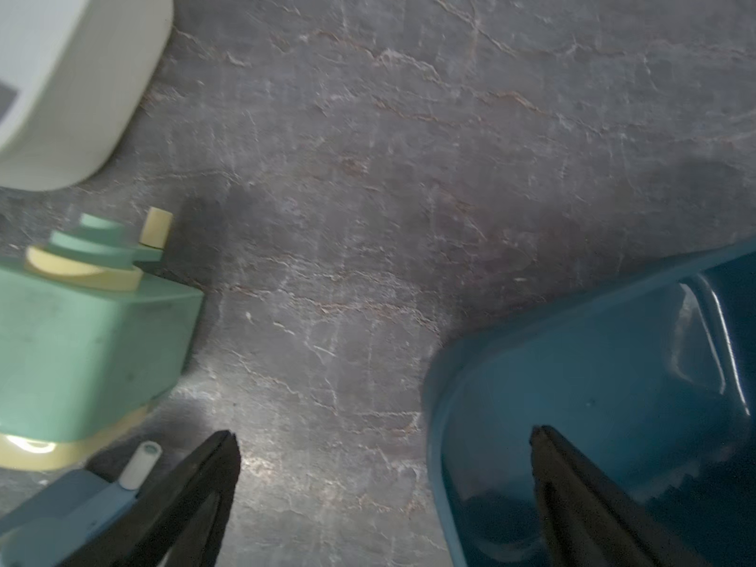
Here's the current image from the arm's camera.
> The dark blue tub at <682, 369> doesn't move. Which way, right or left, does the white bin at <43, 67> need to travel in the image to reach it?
right
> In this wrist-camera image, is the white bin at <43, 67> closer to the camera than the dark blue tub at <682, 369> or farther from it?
closer
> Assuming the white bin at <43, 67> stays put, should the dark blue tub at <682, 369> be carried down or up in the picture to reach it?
up
